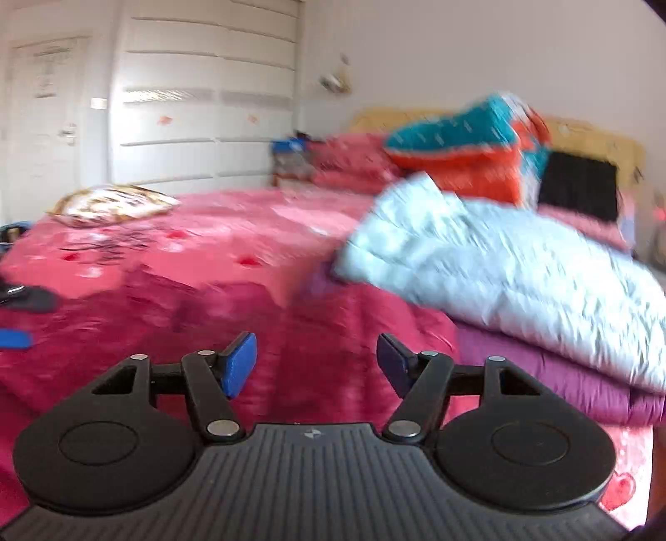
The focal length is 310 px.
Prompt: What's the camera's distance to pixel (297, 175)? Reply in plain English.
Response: In camera coordinates, pixel (297, 175) has a depth of 2335 mm.

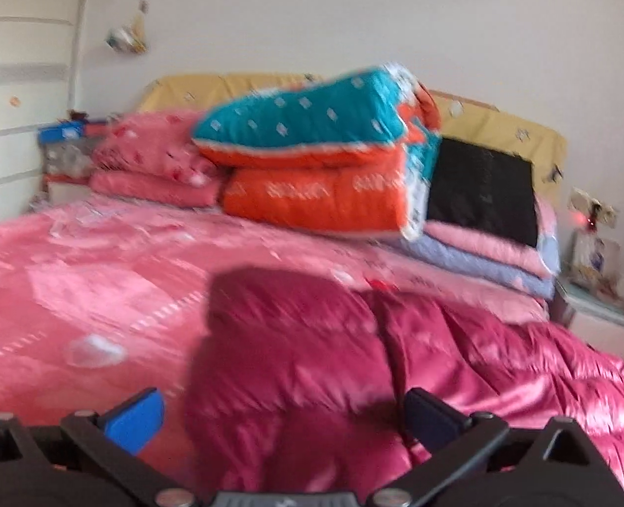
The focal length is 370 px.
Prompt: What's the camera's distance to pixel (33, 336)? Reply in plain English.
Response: In camera coordinates, pixel (33, 336) has a depth of 427 mm.

